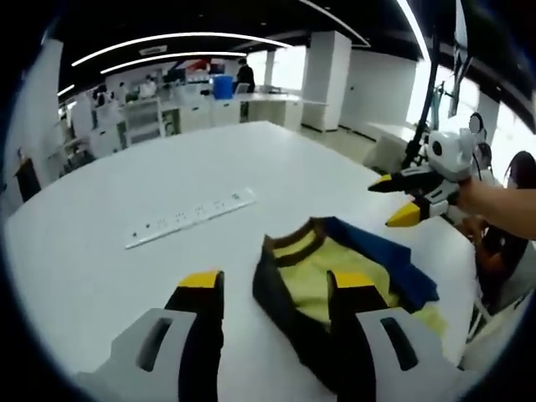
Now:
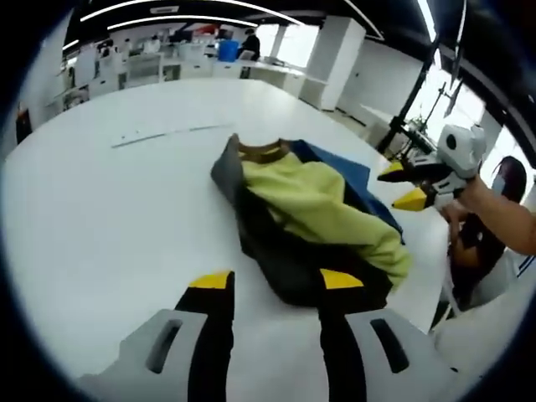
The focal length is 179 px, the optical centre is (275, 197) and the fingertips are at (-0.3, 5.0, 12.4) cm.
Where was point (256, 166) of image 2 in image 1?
[295, 266]
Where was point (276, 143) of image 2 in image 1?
[309, 224]
